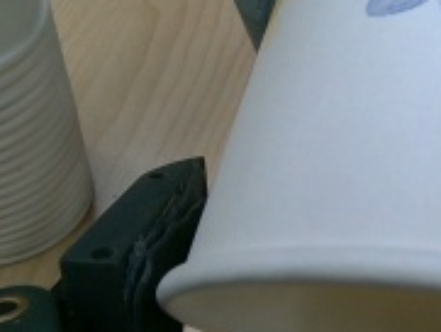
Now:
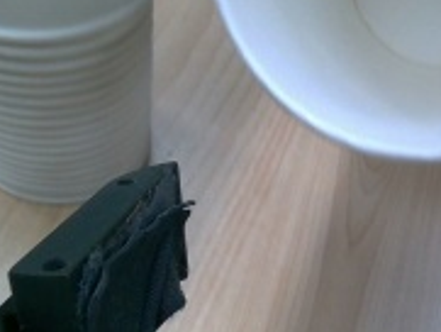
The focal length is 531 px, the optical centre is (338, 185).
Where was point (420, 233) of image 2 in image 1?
hidden
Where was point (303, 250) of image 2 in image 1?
hidden
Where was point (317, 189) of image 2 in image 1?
hidden
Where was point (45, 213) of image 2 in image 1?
out of view
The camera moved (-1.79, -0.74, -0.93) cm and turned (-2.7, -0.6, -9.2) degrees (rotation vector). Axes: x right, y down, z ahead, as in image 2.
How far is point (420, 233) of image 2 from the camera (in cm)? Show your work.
In image 1: hidden, so can't triangulate
Estimated depth ≈ 26.4 cm
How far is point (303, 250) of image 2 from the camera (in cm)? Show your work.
In image 1: hidden, so can't triangulate
Estimated depth ≈ 24.0 cm
